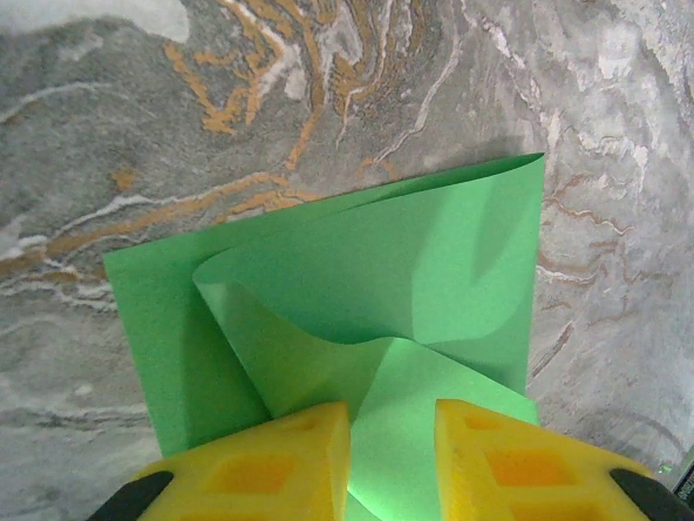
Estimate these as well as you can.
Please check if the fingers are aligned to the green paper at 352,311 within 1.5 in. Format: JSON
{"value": true}
